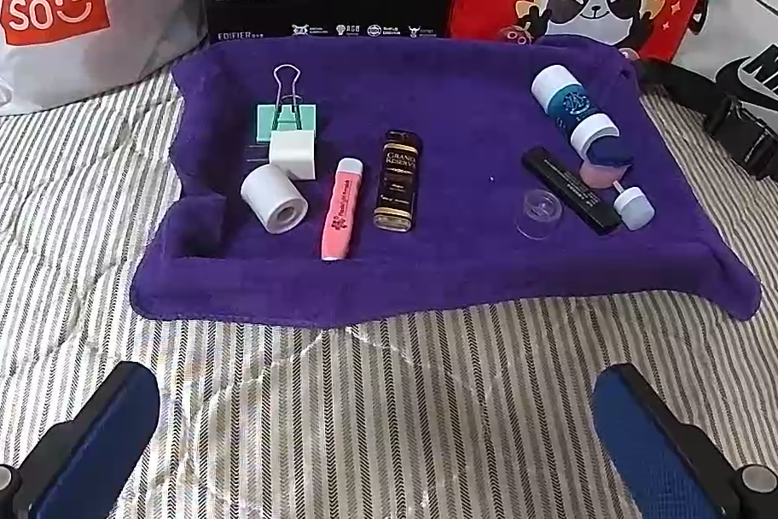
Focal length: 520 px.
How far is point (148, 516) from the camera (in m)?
0.207
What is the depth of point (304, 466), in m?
0.232
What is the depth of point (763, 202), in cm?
36.8
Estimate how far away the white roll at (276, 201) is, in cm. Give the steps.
Real size ≈ 4.2 cm
Edge pixels: (252, 170), (295, 226)
Size in pixels = √((295 - 252)² + (226 - 170)²) = 71 px
Distance from the camera = focal length × real size / size in pixels = 520 × 4.2 / 71 = 30.8 cm
